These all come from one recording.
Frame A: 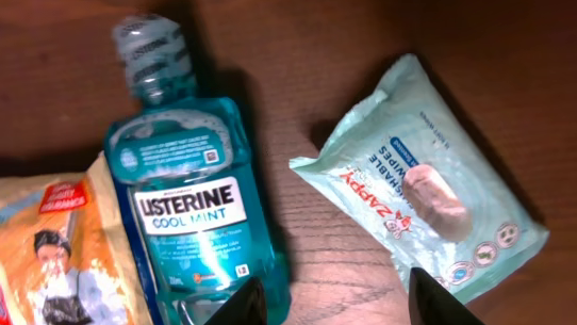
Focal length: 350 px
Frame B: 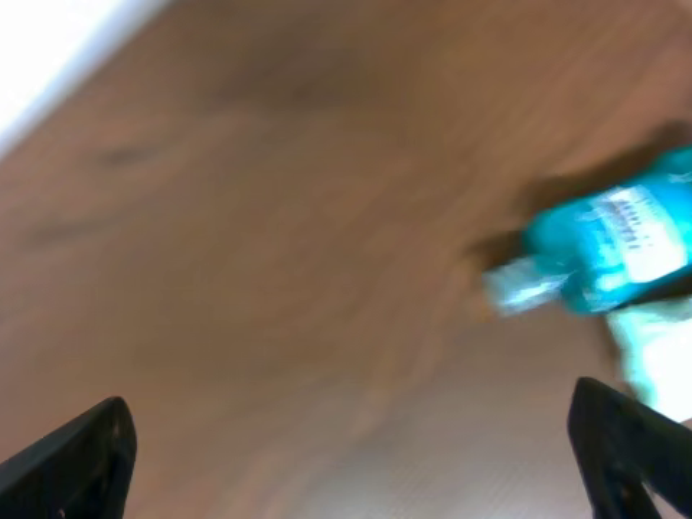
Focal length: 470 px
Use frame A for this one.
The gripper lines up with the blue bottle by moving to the left.
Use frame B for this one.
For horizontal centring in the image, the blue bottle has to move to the left.
